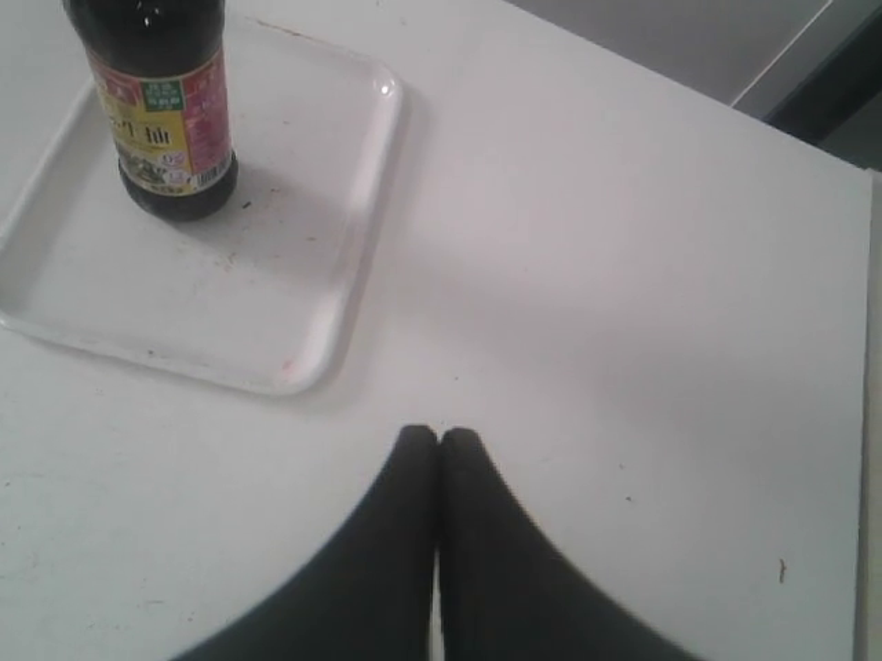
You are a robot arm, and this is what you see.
**Pick whichever of the white tray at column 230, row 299 and the bottle is closer to the fingertips. Answer in a sentence.**
Of the white tray and the bottle, the fingers are closer to the bottle.

